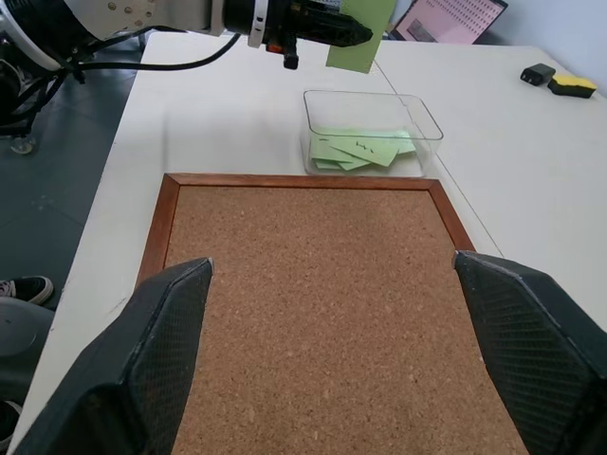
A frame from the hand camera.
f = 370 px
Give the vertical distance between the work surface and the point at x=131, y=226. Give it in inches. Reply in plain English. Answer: Its height is 0.0in.
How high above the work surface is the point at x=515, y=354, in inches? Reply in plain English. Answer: Its height is 7.6in.
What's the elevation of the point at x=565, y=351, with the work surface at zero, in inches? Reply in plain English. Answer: Its height is 8.1in.
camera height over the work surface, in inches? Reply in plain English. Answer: It's 10.2in up.
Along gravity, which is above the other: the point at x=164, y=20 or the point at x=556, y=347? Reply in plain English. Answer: The point at x=556, y=347 is higher.
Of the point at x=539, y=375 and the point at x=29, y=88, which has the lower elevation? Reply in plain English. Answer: It's the point at x=29, y=88.
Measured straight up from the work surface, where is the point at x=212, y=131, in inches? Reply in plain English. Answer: It's 0.0in up.
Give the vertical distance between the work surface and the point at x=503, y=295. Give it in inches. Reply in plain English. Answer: Its height is 7.7in.
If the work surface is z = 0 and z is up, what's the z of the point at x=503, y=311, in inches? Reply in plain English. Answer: It's 7.6in up.
